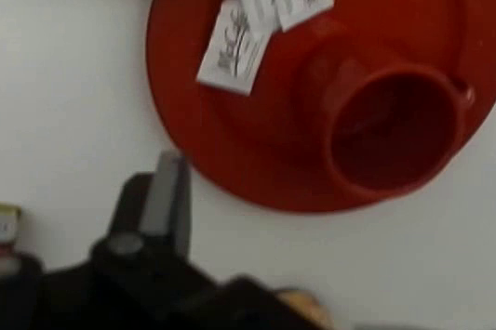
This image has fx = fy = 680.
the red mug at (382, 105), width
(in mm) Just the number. 110
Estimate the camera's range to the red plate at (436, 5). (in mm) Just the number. 480
